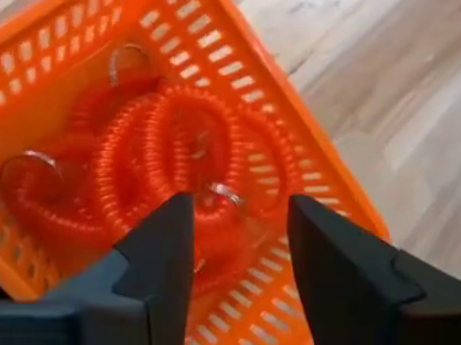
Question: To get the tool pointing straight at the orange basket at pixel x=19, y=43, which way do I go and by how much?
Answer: Slide 6.9 centimetres left and 3.8 centimetres up.

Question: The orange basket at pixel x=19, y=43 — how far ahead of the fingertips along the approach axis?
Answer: Still 3.9 centimetres.

